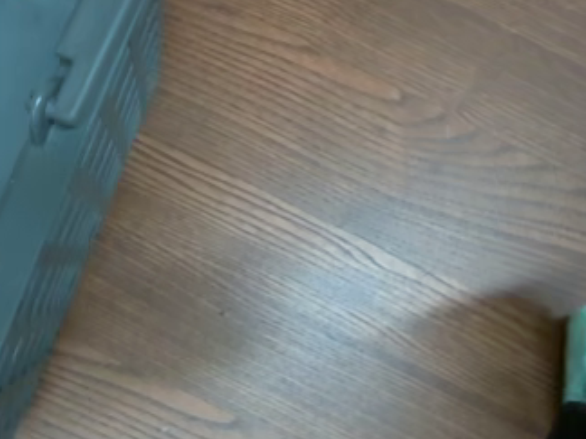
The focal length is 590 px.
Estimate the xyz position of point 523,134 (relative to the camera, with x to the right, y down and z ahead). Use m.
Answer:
(0.186, -0.069, 0.485)

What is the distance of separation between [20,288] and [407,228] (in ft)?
1.05

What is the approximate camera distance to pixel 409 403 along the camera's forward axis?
1.482ft

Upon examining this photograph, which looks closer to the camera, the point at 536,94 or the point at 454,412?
the point at 454,412

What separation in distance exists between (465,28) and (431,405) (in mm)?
304

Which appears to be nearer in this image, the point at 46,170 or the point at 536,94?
the point at 46,170

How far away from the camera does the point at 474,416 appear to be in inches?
17.99

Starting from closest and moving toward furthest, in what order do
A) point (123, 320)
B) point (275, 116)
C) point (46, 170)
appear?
point (46, 170) < point (123, 320) < point (275, 116)

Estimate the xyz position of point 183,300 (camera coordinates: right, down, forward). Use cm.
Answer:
(-8.3, 6.1, 44.0)

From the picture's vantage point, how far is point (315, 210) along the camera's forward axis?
458 millimetres

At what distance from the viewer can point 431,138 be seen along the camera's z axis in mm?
475

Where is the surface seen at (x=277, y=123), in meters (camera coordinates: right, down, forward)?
(-0.013, -0.075, 0.461)

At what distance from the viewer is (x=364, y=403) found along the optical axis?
448mm

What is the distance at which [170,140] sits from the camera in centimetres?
45.0

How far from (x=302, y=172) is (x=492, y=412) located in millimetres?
237

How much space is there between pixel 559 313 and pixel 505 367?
62mm

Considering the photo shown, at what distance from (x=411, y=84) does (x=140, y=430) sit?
340 millimetres

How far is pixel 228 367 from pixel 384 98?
0.24 metres

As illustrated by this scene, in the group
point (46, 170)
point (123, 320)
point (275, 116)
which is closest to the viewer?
point (46, 170)

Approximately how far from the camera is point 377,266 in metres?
0.46

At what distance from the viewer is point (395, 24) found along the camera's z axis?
48.1 centimetres

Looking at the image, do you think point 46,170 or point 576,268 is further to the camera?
point 576,268

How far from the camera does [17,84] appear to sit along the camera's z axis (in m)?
0.43
